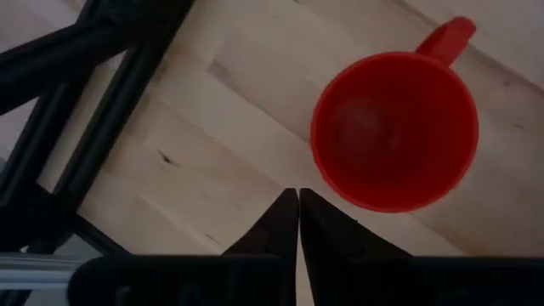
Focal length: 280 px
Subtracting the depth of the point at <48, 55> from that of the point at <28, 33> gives 12 centimetres.
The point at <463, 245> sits 23 centimetres from the camera.
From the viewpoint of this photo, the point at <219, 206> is 26 centimetres away.
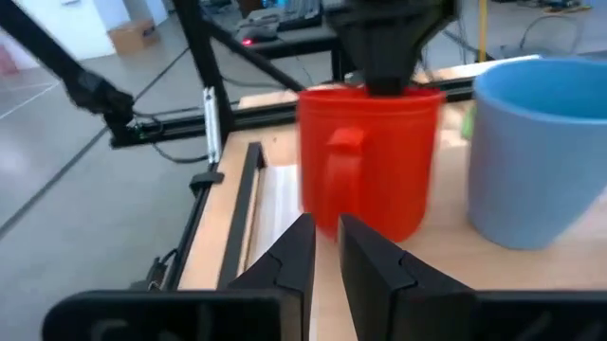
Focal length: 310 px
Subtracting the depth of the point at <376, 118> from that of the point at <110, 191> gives 202 centimetres.
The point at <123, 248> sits 170 centimetres from the camera.
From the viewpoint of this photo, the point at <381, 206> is 17 centimetres away.
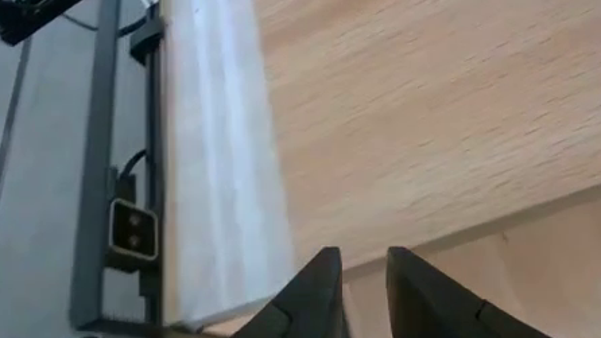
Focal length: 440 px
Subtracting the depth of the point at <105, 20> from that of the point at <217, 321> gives -4 centimetres.
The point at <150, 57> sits 49 centimetres from the camera.
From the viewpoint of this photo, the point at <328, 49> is 16 centimetres away.
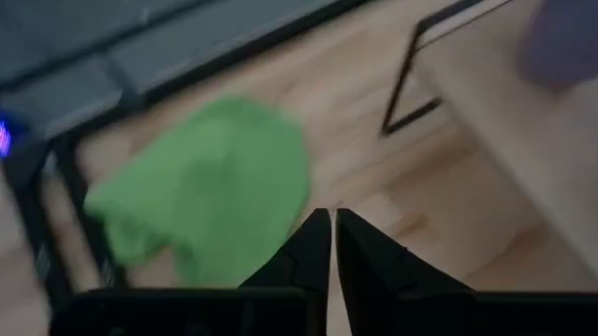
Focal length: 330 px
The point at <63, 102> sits 43 centimetres from the camera.
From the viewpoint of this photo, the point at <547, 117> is 28 centimetres away.
